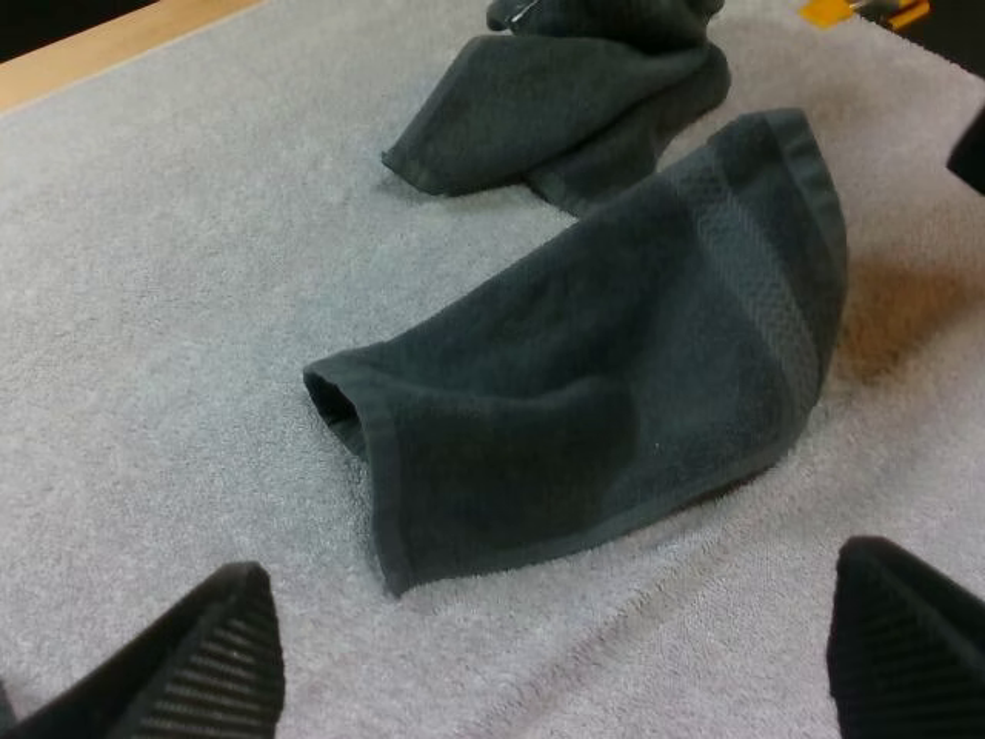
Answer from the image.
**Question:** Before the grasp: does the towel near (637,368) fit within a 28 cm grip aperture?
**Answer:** yes

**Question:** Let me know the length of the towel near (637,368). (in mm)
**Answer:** It measures roughly 250 mm.

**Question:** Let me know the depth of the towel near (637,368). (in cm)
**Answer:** Roughly 45.7 cm from the viewpoint.

